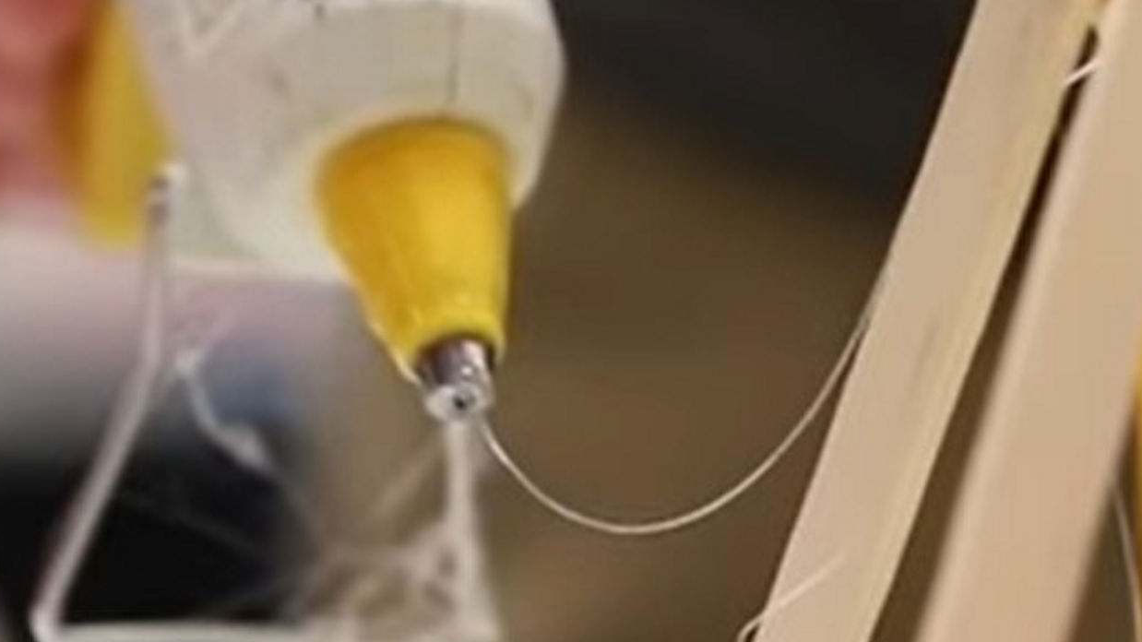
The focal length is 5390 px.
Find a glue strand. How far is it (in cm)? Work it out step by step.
Location: (719, 498)
Endpoints: (553, 513), (863, 336)
Span in pixels = √((863 − 553)² + (513 − 336)²) = 357 px
Real span ≈ 2.3 cm
Distance from the camera = focal length × real span ÷ span in pixels = 5390 × 2.3 ÷ 357 = 34.7 cm
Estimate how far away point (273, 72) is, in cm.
31.4
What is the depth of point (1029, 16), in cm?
30.1
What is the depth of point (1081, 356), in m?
0.27
